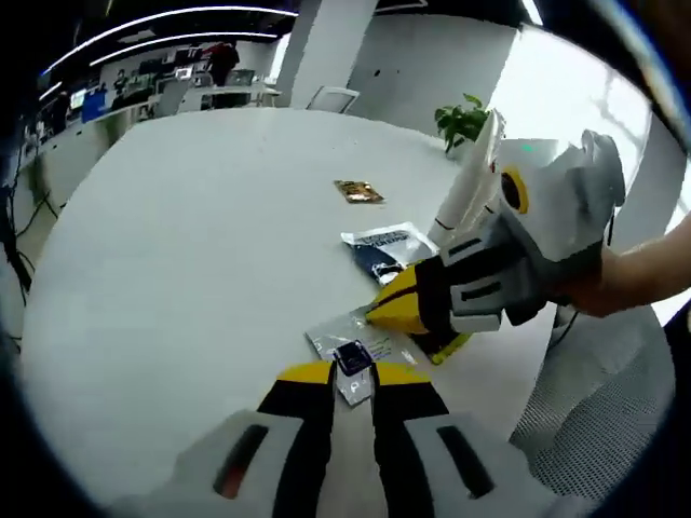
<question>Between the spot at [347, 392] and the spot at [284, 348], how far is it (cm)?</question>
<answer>Approx. 5.2 cm</answer>
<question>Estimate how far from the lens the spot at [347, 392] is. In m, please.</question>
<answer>Approx. 0.131 m</answer>
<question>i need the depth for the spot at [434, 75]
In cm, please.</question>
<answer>Approx. 200.0 cm</answer>
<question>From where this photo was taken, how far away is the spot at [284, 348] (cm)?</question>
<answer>Approx. 14.4 cm</answer>
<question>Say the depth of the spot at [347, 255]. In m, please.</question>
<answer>Approx. 0.229 m</answer>
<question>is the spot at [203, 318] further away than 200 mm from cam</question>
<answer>No</answer>
